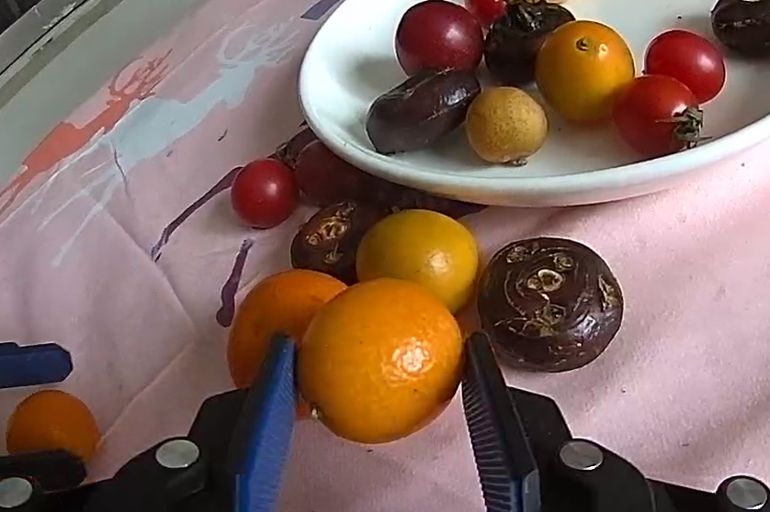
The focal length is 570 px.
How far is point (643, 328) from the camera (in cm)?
14.9
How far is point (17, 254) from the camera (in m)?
0.32
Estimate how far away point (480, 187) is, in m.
0.16
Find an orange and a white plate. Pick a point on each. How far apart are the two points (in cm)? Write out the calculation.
Orange: pixel (379, 352), depth ≈ 10.7 cm
White plate: pixel (349, 67), depth ≈ 27.9 cm
Difference in the image plane ≈ 10.0 cm
Depth difference = 27.9 - 10.7 = 17.2 cm
Straight-line distance = √(difference in the image plane² + depth difference²) = √(10.0² + 17.2²) = 19.9 cm
